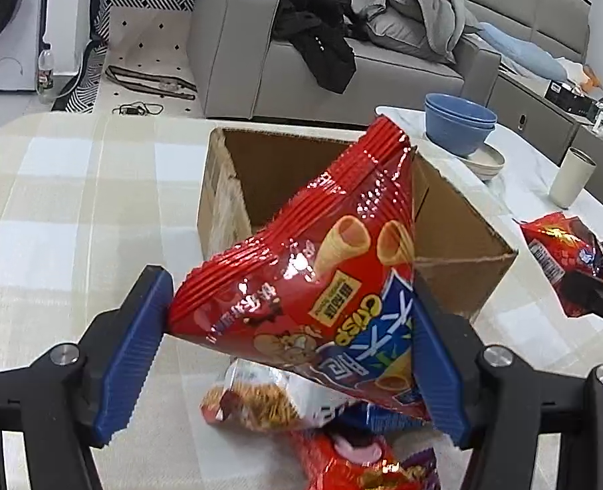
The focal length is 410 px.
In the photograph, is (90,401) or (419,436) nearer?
(90,401)

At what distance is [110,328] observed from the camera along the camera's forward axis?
0.087m

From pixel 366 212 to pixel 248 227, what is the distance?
18.8cm

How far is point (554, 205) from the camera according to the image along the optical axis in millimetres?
1110

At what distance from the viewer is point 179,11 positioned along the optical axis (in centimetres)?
226.6

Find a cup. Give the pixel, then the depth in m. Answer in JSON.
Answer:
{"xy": [574, 176], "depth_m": 1.046}

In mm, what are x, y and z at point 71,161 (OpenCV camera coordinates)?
(-308, -101, 483)

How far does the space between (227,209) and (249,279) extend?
9.37 inches

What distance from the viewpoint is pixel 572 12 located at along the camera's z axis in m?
3.144

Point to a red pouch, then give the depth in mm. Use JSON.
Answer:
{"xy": [358, 475], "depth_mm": 222}

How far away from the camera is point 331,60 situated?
152.6 cm

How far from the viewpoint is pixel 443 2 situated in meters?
2.020

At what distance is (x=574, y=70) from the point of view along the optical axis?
3.154m

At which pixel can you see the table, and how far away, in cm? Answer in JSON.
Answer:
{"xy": [42, 229], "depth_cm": 38.4}

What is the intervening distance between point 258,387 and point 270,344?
0.524 feet

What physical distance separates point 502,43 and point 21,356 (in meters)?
3.168

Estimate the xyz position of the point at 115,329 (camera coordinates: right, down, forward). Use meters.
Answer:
(-0.042, 0.021, 0.087)

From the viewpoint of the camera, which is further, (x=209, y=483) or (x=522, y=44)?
(x=522, y=44)

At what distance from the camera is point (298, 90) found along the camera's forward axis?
164.0 centimetres

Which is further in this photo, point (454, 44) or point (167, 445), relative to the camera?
point (454, 44)
